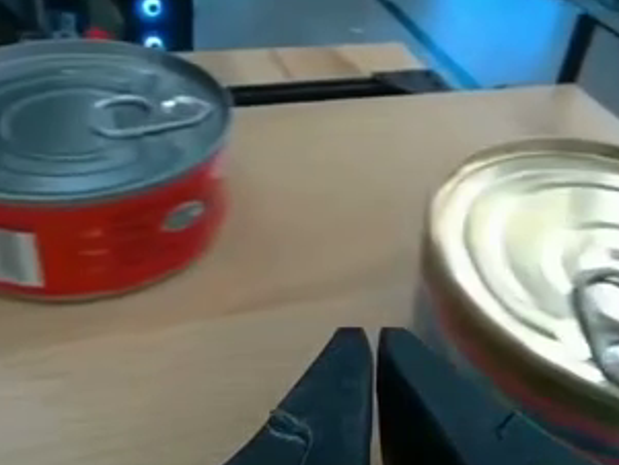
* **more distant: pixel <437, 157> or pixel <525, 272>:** pixel <437, 157>
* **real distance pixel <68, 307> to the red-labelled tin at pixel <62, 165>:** 3.5cm
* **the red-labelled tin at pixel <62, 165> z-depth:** 15.9cm
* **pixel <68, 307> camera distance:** 16.7cm
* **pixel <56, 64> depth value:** 19.6cm
